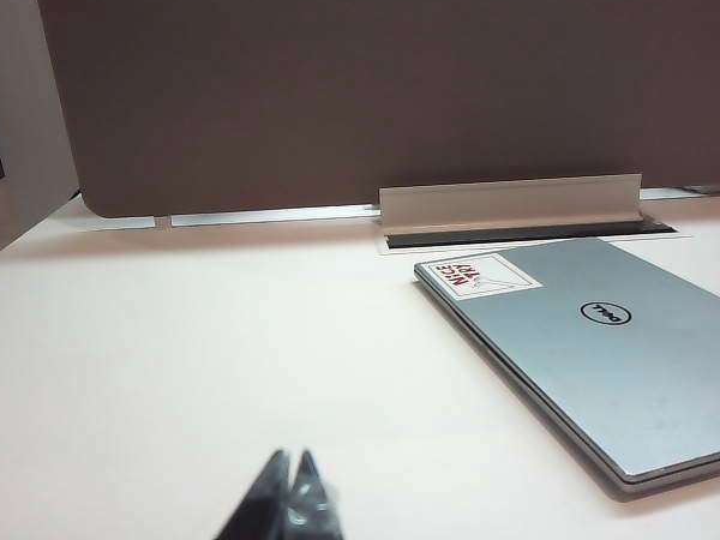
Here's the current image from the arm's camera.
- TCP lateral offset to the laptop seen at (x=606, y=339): 21.5 cm to the right
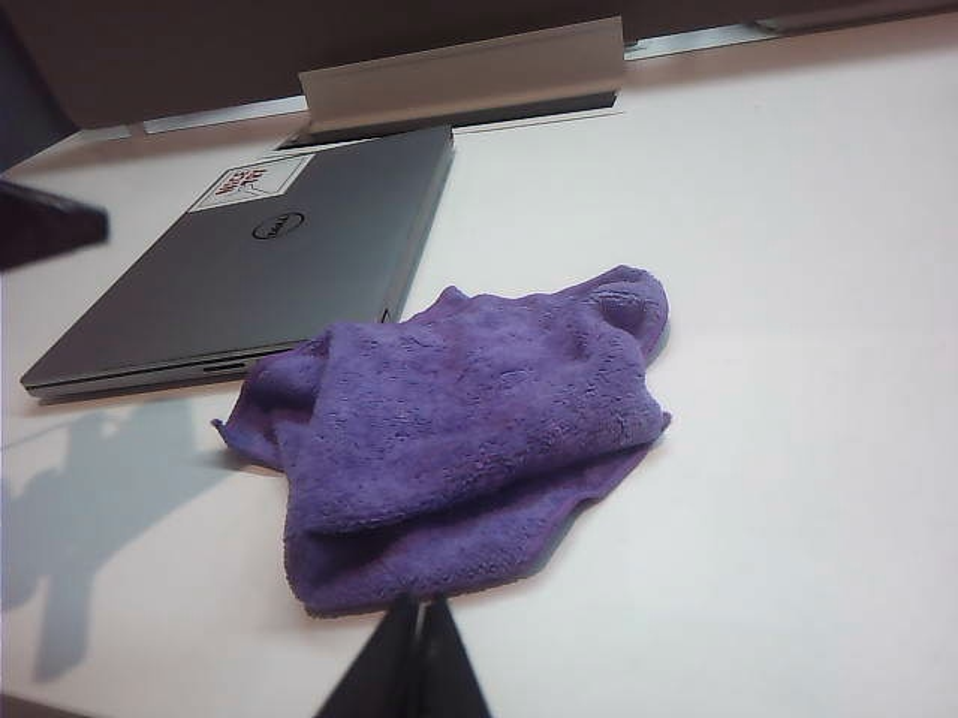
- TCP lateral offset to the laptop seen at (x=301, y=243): 12.9 cm to the left
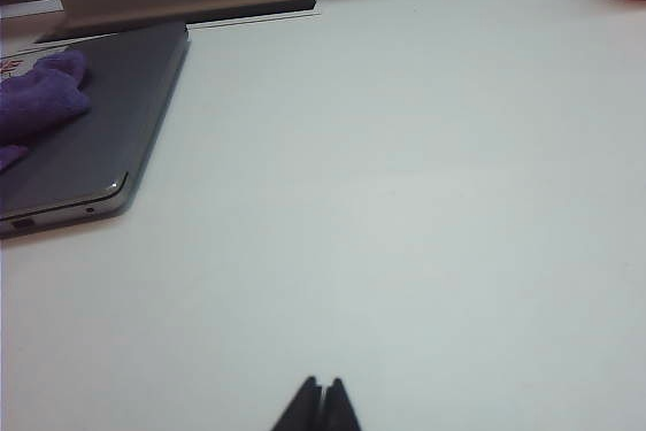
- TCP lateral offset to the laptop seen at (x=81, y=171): 19.8 cm to the left
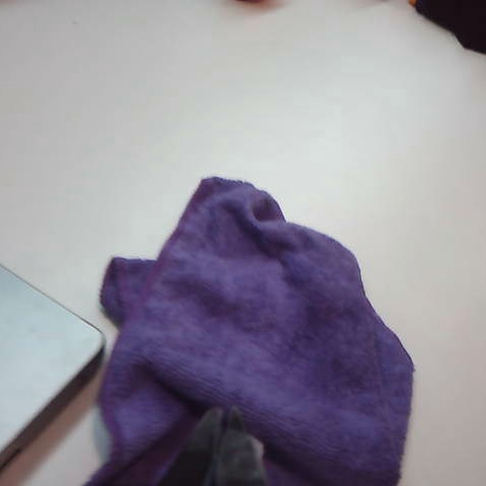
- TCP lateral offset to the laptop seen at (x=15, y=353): 11.1 cm to the left
